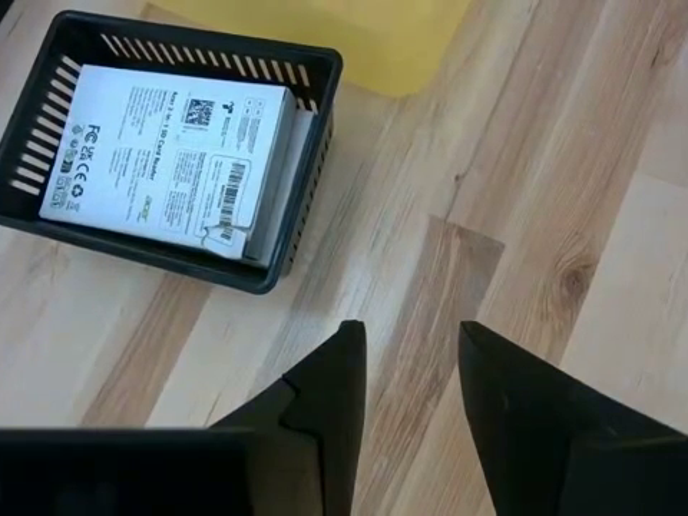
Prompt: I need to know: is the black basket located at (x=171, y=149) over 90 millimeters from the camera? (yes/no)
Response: yes

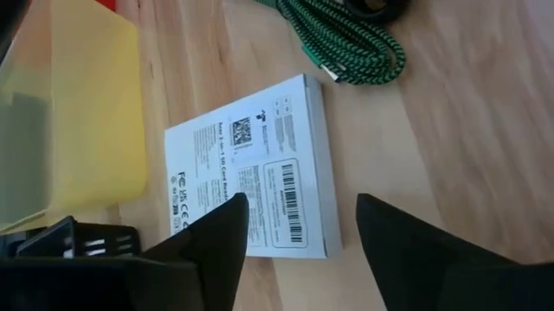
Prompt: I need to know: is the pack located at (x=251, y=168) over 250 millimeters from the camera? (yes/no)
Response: no

